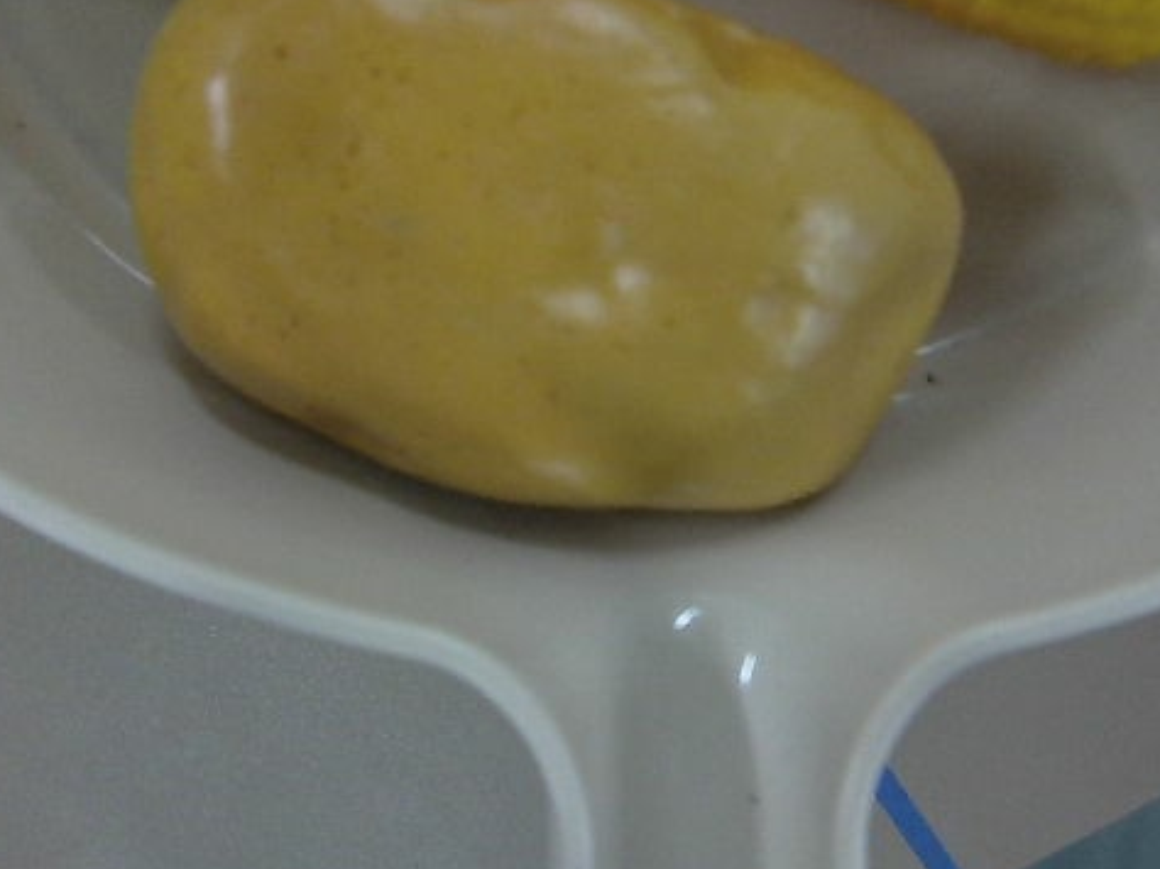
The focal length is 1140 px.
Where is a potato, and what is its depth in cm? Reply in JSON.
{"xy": [554, 236], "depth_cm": 13.9}
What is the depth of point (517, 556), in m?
0.137
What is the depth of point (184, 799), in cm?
39.2
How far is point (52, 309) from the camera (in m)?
0.144
